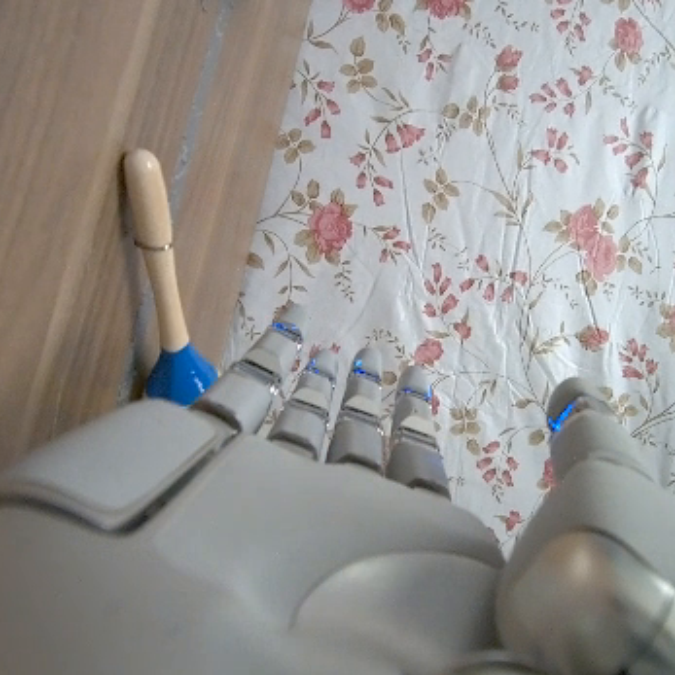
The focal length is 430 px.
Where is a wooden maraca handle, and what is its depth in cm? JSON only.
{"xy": [142, 168], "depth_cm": 19.9}
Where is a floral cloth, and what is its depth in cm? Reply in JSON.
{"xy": [543, 205], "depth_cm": 60.9}
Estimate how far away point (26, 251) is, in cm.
15.0
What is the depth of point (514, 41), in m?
0.602
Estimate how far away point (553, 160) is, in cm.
61.1
